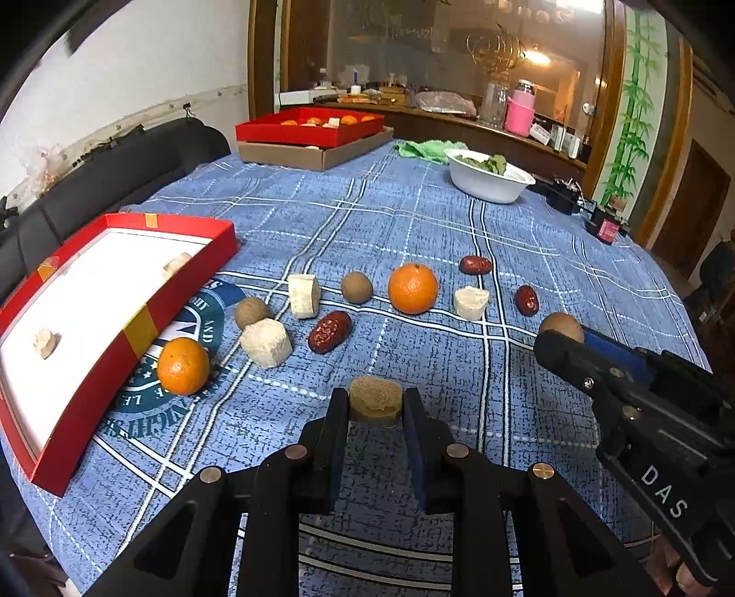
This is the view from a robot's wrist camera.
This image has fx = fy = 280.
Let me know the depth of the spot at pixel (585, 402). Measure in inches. 6
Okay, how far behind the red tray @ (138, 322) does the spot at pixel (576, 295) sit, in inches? 4
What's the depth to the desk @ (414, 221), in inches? 11
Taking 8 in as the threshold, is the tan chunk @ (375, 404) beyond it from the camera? No.
